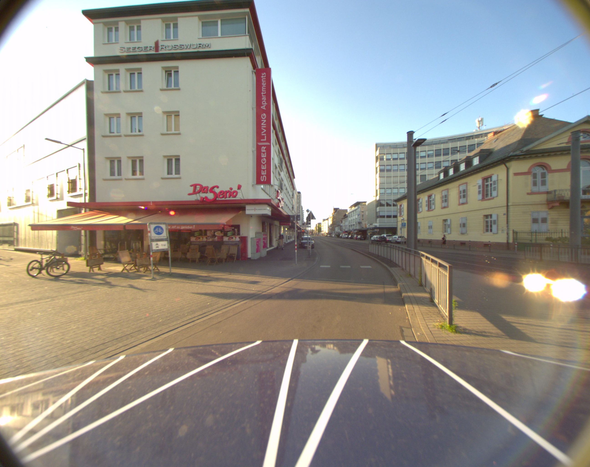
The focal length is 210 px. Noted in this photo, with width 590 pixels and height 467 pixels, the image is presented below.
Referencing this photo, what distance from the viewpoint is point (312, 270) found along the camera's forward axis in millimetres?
9811

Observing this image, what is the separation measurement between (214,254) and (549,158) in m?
29.4

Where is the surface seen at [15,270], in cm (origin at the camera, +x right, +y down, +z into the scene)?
(-1473, 182, 1088)

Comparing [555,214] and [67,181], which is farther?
[555,214]

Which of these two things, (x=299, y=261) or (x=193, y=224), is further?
(x=299, y=261)

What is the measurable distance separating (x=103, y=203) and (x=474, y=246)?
116 feet

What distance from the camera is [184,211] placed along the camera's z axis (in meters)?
12.8

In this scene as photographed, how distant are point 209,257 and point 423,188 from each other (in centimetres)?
3544

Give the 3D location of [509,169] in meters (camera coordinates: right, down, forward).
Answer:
(20.61, -6.43, 20.04)

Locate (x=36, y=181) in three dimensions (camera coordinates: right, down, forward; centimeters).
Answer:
(-2292, -475, 1828)

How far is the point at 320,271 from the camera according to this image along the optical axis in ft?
31.4

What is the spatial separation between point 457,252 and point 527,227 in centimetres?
738

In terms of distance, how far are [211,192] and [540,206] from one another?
2813 cm

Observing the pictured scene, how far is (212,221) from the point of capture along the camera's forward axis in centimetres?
1026

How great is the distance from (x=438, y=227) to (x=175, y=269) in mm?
34480

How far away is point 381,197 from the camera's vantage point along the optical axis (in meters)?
57.7

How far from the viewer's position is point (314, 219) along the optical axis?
53.9 ft

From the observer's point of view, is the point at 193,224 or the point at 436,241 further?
the point at 436,241

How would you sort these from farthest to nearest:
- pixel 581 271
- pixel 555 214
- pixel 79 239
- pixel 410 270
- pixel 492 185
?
1. pixel 492 185
2. pixel 555 214
3. pixel 79 239
4. pixel 581 271
5. pixel 410 270

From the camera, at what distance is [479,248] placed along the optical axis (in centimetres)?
2287

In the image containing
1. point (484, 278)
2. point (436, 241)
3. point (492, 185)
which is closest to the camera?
point (484, 278)

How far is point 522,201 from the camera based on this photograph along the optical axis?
1947cm

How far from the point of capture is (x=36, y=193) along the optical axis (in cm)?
1833
